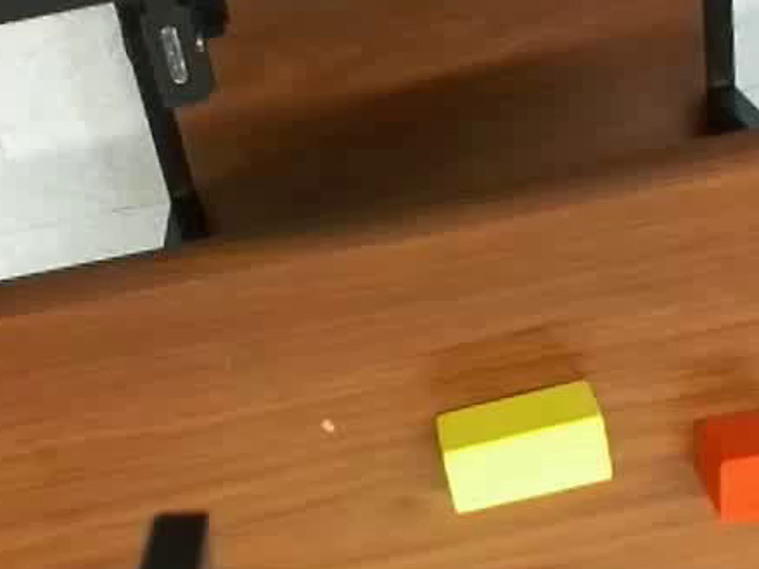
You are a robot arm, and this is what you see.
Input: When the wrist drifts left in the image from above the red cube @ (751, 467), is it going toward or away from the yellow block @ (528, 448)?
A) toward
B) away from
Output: A)
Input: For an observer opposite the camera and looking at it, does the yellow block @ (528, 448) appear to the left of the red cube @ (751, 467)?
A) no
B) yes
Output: A)
